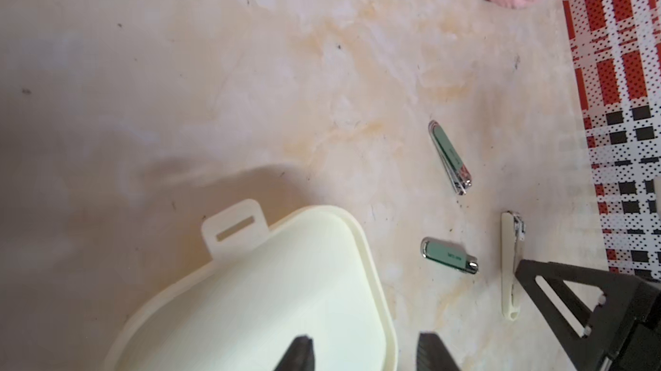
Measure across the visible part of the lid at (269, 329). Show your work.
Real span: about 12.5 cm
Opposite edges: (122, 329), (394, 329)
Span in pixels = 394 - 122 = 272 px
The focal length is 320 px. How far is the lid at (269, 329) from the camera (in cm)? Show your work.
Distance = focal length * real span / span in pixels = 320 * 12.5 / 272 = 14.7 cm
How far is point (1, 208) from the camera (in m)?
0.095
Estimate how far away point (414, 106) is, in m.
0.224
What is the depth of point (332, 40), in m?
0.183
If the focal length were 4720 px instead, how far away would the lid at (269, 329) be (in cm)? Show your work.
Distance = focal length * real span / span in pixels = 4720 * 12.5 / 272 = 216.9 cm
